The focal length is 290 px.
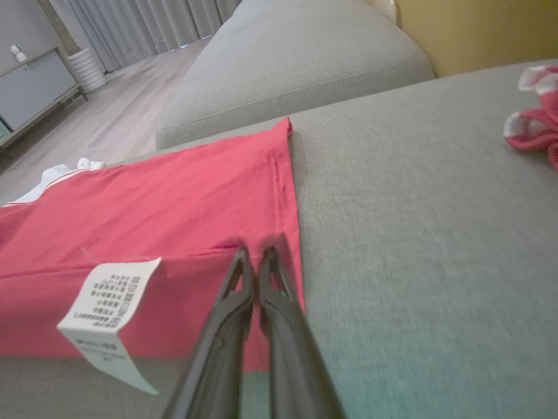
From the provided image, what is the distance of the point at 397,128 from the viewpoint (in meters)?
0.271

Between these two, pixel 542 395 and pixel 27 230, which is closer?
pixel 542 395

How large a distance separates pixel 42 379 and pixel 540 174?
34.7 centimetres

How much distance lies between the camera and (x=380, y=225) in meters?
0.189

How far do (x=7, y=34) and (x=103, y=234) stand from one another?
133.54 inches

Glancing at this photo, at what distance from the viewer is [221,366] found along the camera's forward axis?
5.9 centimetres

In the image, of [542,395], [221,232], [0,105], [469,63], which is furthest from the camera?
[0,105]

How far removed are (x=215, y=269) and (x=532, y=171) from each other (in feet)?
0.700

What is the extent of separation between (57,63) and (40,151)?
1037 millimetres

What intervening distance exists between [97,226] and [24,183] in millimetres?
1862

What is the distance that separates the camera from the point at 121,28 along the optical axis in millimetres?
3292

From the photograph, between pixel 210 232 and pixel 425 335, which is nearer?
pixel 425 335

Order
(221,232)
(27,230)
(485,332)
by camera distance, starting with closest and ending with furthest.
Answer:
(485,332) → (221,232) → (27,230)

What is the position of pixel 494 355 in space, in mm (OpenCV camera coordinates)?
(95, 64, 126)

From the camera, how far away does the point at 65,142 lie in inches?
74.48

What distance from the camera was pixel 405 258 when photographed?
0.168m

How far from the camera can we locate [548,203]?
6.93 inches

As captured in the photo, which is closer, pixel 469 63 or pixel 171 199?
pixel 171 199

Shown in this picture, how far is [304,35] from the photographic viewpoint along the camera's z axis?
66.4 centimetres

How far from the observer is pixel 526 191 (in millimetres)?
186

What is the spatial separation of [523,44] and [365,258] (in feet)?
1.465

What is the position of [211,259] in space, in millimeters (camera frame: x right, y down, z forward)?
(-27, 20, 112)

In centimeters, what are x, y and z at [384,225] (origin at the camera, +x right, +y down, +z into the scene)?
(6.7, 1.0, 18.8)
